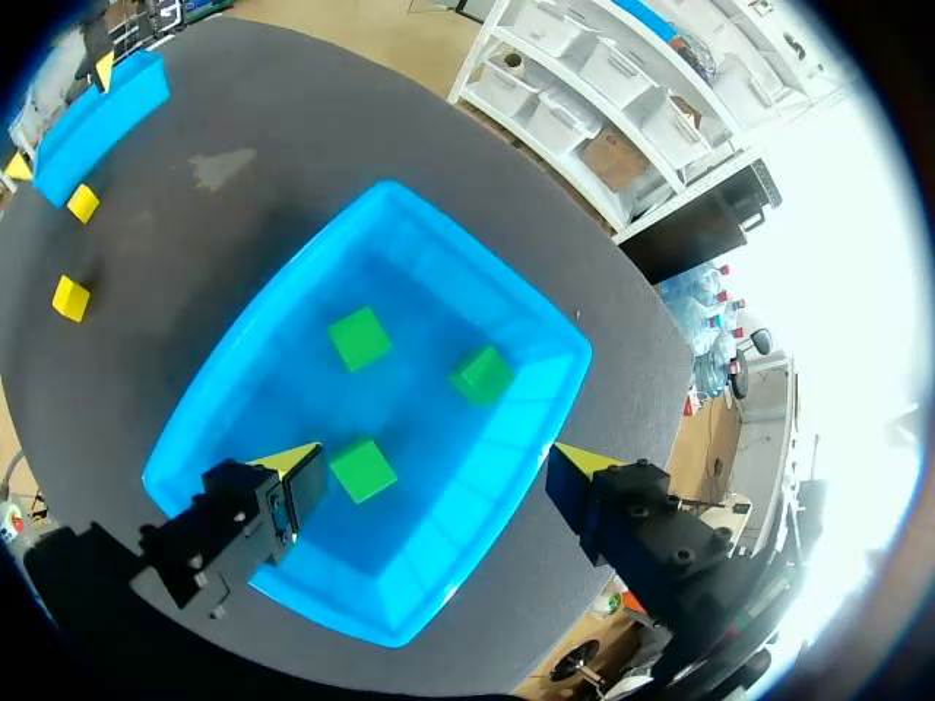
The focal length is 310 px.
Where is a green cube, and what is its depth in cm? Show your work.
Position in the image: (358, 336)
Endpoints: (347, 317), (372, 360)
Size in pixels = √((372 − 347)² + (360 − 317)²) = 50 px
Actual size ≈ 2.9 cm
Distance from the camera = focal length × actual size ÷ size in pixels = 310 × 2.9 ÷ 50 = 18.0 cm
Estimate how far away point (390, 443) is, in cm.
19.5
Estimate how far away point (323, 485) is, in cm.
9.5
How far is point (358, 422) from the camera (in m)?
0.191
